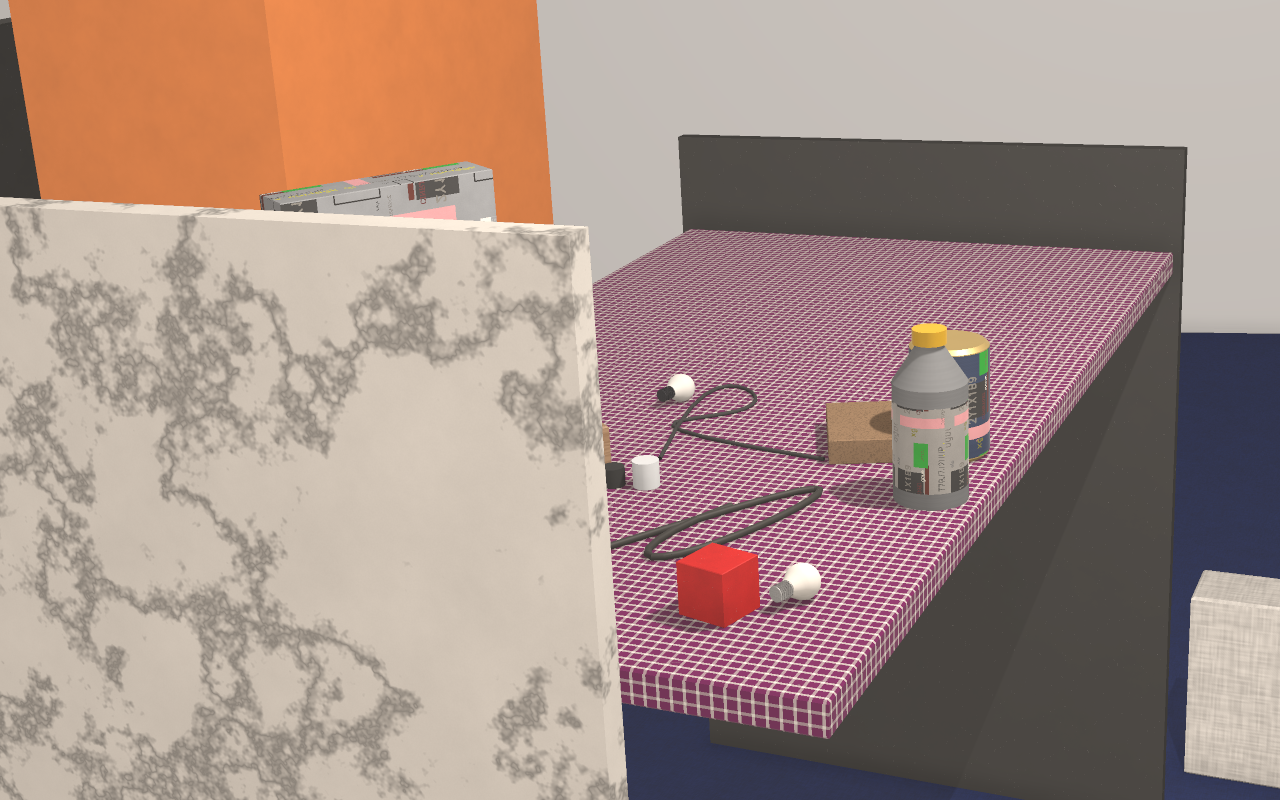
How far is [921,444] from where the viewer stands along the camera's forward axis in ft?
5.108

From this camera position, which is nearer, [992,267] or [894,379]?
[894,379]

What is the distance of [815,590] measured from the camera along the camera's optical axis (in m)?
1.405

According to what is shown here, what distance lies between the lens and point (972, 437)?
166.9 centimetres

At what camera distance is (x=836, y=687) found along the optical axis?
127.6 centimetres

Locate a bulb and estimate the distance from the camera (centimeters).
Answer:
(797, 583), 139.9 centimeters

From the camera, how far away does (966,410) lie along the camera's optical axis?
1.563m

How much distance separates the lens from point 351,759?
99.5cm

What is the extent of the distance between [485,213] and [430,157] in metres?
1.095

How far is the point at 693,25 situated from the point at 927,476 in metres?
3.571

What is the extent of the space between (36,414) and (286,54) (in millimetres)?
1450

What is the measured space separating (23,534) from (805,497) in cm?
76.1

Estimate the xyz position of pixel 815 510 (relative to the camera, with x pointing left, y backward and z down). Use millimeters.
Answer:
(-154, -1591, 97)

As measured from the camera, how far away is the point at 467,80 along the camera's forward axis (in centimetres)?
279.8

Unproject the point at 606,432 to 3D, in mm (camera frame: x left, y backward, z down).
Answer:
(32, -1722, 31)

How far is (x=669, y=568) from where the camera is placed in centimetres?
149.0

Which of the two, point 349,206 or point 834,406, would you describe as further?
point 834,406

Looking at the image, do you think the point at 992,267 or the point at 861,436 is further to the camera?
the point at 992,267
